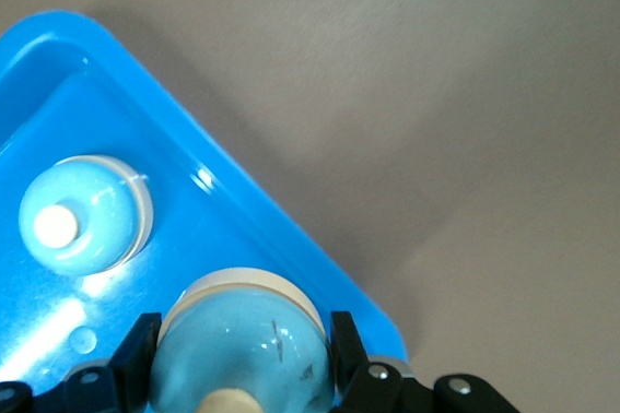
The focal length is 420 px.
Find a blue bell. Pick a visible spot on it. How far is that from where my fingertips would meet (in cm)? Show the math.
Where the fingertips would meet: at (244, 329), depth ≈ 16.4 cm
Blue bell: at (243, 354), depth ≈ 11.8 cm
Ahead = object depth - fingertip depth = 11.8 - 16.4 = -4.6 cm
Right of the fingertips ≈ 0.3 cm
Down from the fingertips ≈ -0.9 cm
Straight-line distance = √(ahead² + right² + down²) = √((-4.6)² + 0.3² + (-0.9)²) = 4.7 cm
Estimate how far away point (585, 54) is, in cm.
22.3
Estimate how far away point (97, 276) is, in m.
0.240
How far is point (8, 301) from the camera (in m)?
0.242
